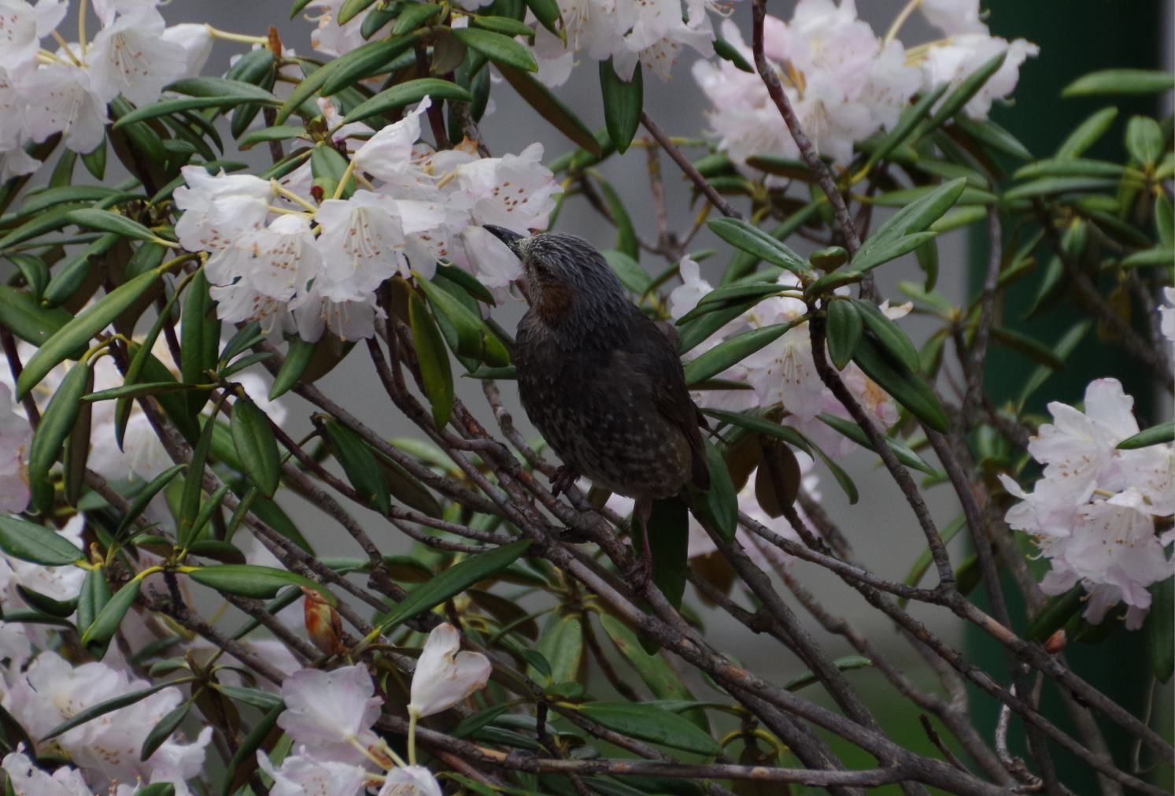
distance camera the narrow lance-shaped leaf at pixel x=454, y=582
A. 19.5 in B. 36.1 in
B
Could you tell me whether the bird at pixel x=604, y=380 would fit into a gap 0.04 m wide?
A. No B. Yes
A
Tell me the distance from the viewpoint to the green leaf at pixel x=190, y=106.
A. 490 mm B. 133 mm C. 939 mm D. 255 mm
C
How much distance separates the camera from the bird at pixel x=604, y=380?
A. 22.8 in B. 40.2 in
B
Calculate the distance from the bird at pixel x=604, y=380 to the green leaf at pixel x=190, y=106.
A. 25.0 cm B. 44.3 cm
A
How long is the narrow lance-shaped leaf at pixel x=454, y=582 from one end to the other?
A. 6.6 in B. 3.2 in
B
